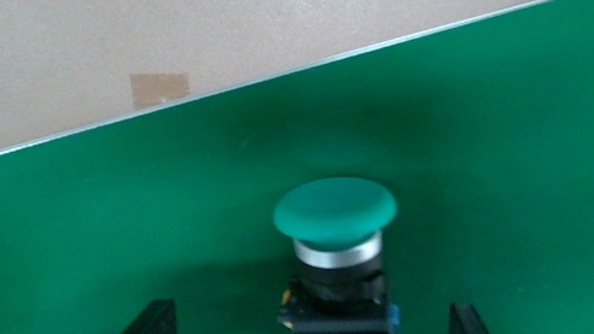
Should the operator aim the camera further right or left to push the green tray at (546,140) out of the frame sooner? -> Left
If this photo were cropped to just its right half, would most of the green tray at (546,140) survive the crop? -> Yes
